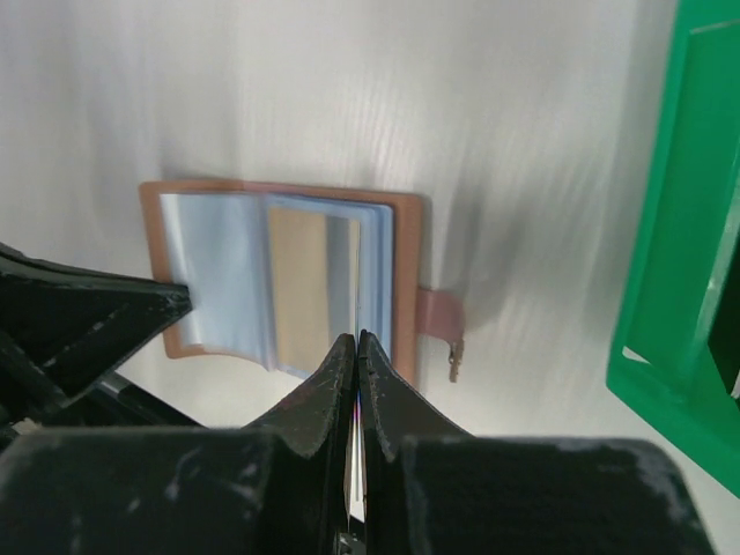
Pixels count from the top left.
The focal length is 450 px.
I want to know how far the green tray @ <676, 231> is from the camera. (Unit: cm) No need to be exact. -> 12
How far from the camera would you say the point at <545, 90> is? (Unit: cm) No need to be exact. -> 16
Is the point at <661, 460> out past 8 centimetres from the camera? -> no
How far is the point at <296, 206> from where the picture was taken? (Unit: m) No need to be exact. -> 0.21
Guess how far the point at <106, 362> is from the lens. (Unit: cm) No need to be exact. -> 23
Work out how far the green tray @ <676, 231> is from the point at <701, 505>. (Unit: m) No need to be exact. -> 0.12
